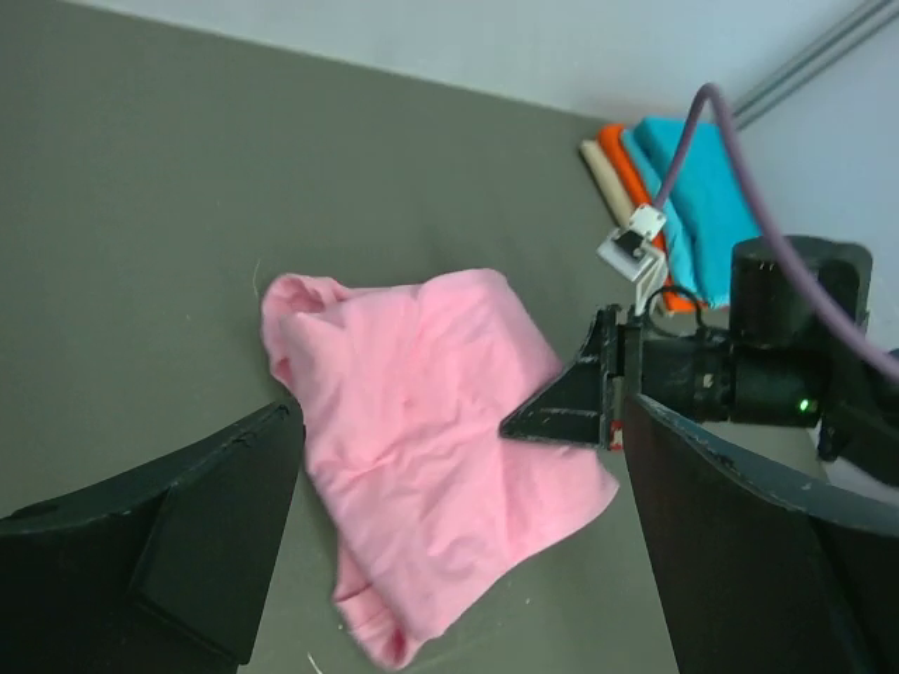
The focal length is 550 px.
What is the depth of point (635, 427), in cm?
13.8
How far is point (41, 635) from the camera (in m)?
0.06
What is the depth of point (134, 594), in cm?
7.4
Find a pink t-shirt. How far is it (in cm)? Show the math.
Pixel: (422, 450)
Endpoints: (354, 288), (494, 582)
Span in pixels = sqrt((494 - 354)^2 + (582 - 288)^2) = 326 px
True span: about 23.1 cm
Distance from the camera = focal length * true span / span in pixels = 550 * 23.1 / 326 = 39.0 cm
